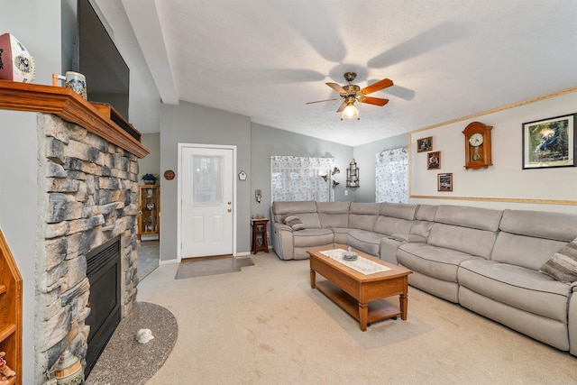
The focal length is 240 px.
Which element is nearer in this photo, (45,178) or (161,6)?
(45,178)

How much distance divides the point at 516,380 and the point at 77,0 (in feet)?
12.5

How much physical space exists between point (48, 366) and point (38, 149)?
1043mm

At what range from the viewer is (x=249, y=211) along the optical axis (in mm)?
4668

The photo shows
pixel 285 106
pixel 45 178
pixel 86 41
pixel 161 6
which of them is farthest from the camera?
pixel 285 106

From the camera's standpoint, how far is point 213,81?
337 centimetres

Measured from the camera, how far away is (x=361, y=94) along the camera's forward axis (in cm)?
248

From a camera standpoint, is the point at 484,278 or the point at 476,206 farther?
the point at 476,206

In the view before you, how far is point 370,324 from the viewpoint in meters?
2.26

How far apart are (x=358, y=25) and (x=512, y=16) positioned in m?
1.07

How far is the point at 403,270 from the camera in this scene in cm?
238

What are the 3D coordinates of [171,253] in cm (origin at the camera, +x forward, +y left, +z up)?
(415, 204, -107)

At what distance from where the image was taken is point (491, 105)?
307 cm

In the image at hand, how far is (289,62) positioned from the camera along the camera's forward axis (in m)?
2.61

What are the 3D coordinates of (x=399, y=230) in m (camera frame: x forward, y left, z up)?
(4.02, -1.88, -0.64)

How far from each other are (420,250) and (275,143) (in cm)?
343

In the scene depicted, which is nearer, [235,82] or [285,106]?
[235,82]

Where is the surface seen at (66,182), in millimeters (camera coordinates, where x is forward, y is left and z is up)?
(1246, 1164, 52)

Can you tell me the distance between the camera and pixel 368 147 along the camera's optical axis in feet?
17.8

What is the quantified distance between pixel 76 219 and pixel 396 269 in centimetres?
260

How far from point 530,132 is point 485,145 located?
0.45 m

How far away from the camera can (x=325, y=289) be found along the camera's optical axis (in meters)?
2.85

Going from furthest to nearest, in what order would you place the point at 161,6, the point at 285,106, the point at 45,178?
1. the point at 285,106
2. the point at 161,6
3. the point at 45,178
